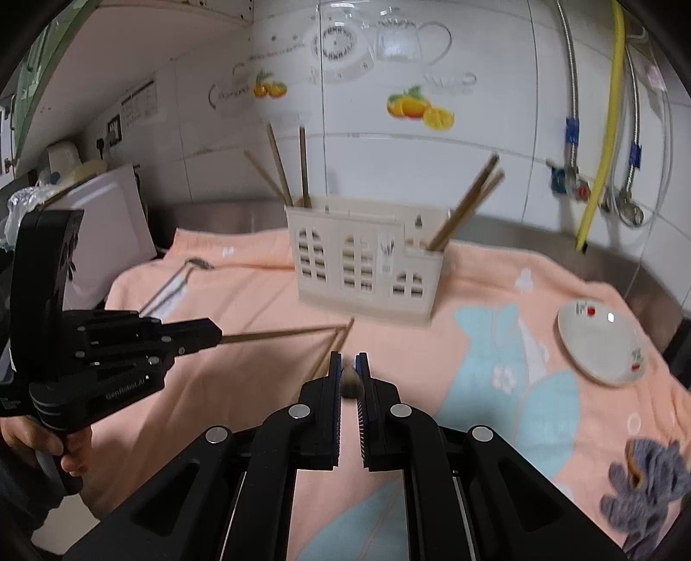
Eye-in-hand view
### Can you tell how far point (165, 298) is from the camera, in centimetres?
The picture puts point (165, 298) at a depth of 39.6 centimeters.

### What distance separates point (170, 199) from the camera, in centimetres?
In this image, the depth of point (170, 199) is roughly 51.8 centimeters.

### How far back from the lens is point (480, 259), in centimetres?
The distance from the camera to point (480, 259) comes out to 37.5 centimeters.

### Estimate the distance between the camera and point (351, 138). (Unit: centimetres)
Point (351, 138) appears at a camera distance of 36.0 centimeters.

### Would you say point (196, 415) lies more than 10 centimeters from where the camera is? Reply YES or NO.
YES

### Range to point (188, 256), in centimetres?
The distance between the lens and point (188, 256) is 49.4 centimeters.

